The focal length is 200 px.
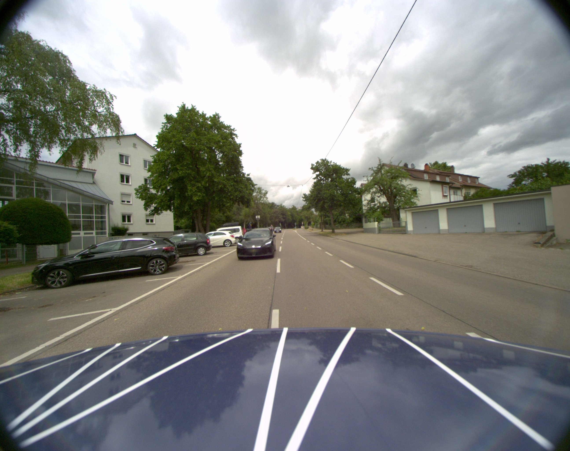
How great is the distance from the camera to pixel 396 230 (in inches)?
963

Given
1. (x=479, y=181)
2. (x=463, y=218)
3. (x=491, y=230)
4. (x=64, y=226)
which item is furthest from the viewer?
(x=479, y=181)

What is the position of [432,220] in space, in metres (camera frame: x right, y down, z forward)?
(13.02, -0.67, 17.80)

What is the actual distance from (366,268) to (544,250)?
773cm

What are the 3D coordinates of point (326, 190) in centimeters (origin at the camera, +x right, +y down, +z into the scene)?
(511, -461, 2507)

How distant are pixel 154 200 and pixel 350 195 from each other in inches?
920

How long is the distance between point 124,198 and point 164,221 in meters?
5.67

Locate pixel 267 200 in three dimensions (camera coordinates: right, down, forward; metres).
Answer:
(-6.32, -9.29, 68.98)

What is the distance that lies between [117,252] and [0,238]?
9057 millimetres

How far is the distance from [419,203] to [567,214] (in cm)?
1931

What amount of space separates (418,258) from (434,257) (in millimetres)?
721

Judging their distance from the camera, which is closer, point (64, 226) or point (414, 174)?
point (64, 226)

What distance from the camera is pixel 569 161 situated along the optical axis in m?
24.2

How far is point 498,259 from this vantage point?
24.7 feet

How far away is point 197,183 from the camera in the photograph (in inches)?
777

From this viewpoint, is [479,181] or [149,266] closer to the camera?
[149,266]

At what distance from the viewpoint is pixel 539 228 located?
42.0 feet

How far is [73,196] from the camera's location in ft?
62.7

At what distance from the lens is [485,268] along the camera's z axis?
664 cm

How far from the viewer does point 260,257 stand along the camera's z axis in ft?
31.7

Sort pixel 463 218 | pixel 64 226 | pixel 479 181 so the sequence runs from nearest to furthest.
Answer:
pixel 64 226
pixel 463 218
pixel 479 181

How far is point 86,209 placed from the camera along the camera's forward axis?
22480mm
